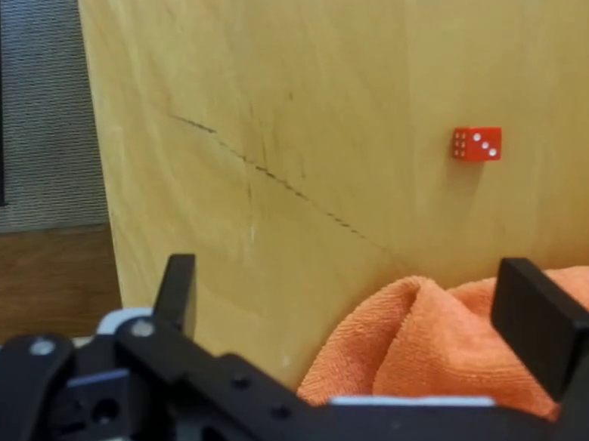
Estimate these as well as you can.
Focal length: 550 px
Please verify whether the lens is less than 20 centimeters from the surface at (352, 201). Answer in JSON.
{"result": false}
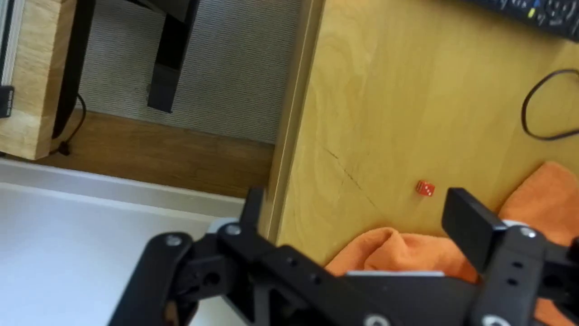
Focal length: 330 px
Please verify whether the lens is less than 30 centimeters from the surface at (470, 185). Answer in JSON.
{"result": false}
